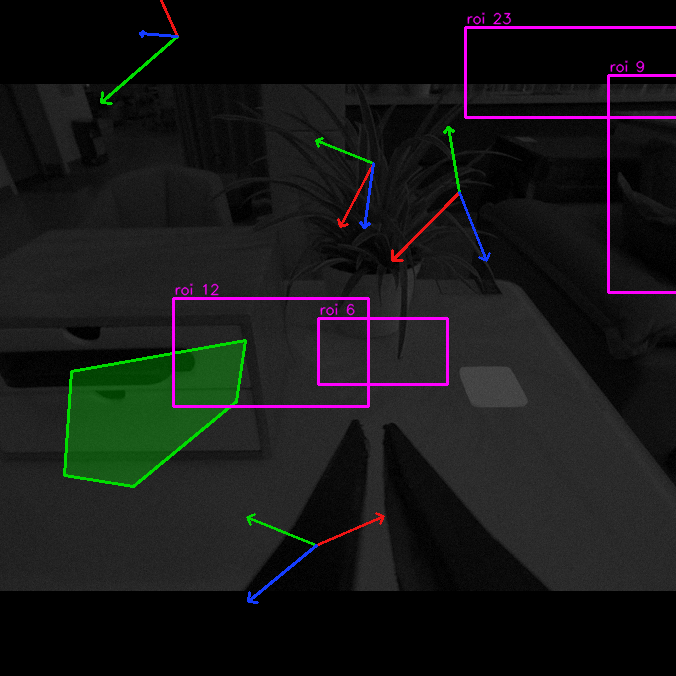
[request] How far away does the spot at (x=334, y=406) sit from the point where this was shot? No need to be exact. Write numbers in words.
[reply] Sixty-one centimetres.
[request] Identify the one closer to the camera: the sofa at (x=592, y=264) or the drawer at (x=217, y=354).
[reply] The drawer.
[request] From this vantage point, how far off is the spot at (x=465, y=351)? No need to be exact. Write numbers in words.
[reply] Seventy-two centimetres.
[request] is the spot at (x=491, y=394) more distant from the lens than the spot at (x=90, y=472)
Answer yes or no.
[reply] Yes.
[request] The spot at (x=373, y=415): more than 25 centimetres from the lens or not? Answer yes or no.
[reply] Yes.
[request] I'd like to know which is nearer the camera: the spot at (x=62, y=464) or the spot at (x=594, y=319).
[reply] The spot at (x=62, y=464).
